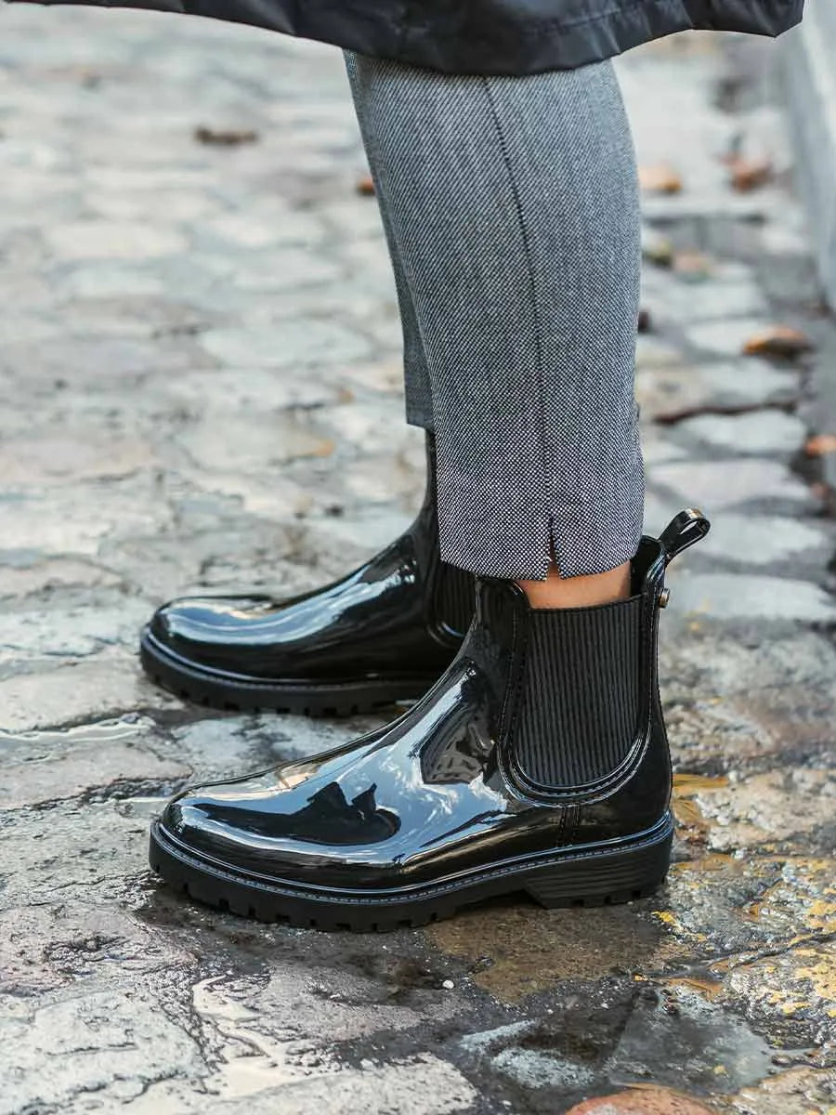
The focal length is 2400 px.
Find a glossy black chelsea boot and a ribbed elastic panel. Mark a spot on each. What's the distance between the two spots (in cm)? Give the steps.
Glossy black chelsea boot: pixel (463, 779), depth: about 132.5 cm
Ribbed elastic panel: pixel (580, 692), depth: about 132.3 cm
Offset in the image plane: about 8.0 cm
Depth offset = 132.5 - 132.3 = 0.2 cm
Distance = sqrt(offset in the image plane^2 + depth offset^2) = sqrt(8.0^2 + 0.2^2) = 8.0 cm
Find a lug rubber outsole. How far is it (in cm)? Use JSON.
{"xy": [424, 902], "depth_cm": 131.2}
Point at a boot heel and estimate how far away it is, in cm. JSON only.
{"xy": [604, 875], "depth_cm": 134.2}
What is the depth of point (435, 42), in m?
1.165
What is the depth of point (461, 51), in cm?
116.4
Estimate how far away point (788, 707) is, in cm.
160.9
